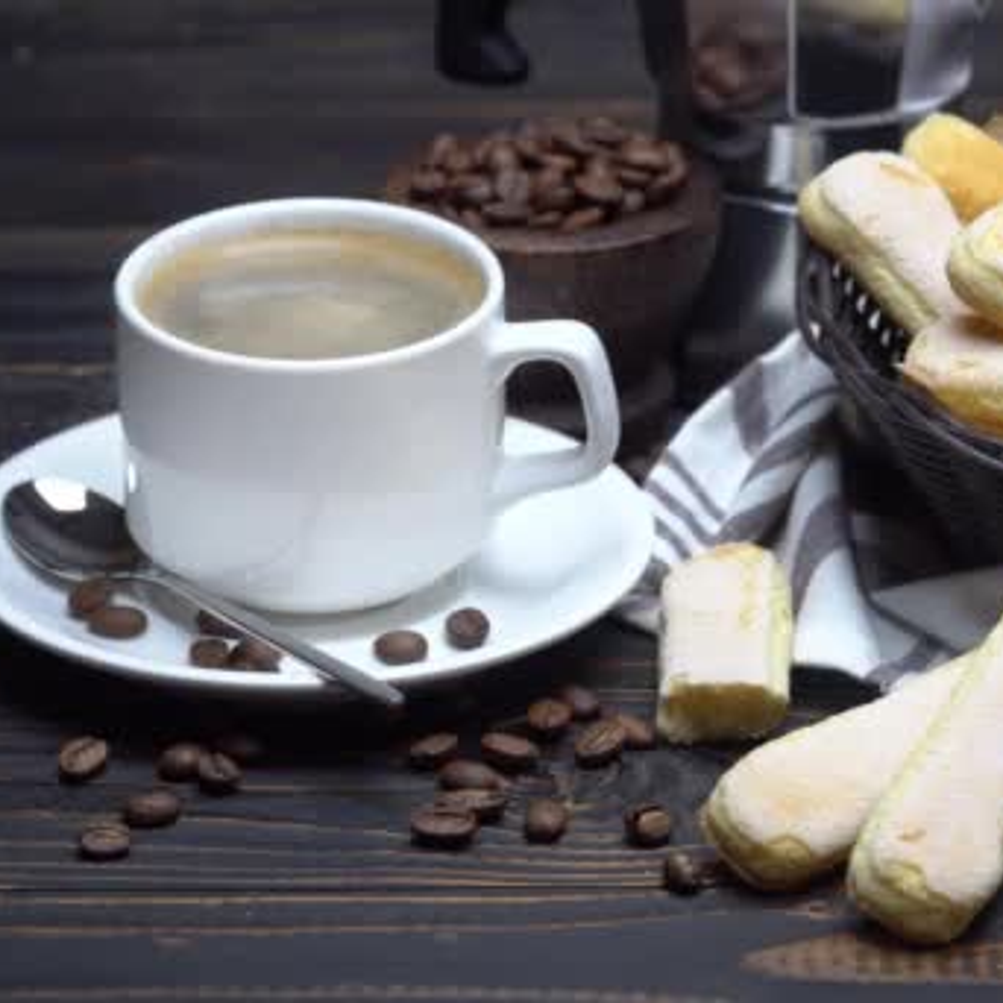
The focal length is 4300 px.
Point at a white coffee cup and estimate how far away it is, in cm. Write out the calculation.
Pixel: (338, 429)
Endpoints: (127, 453), (614, 400)
Span in pixels = √((614 - 127)² + (453 - 400)²) = 490 px
Physical span ≈ 10.2 cm
Depth = focal length × physical span / span in pixels = 4300 × 10.2 / 490 = 89.5 cm
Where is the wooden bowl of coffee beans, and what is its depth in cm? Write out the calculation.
Pixel: (582, 244)
Endpoints: (488, 133), (670, 403)
Span in pixels = √((670 - 488)² + (403 - 133)²) = 326 px
Physical span ≈ 7.7 cm
Depth = focal length × physical span / span in pixels = 4300 × 7.7 / 326 = 101.6 cm
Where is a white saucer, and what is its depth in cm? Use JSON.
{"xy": [505, 576], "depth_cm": 93.8}
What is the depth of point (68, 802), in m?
0.88
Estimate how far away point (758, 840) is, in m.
0.84
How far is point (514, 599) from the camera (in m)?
0.93
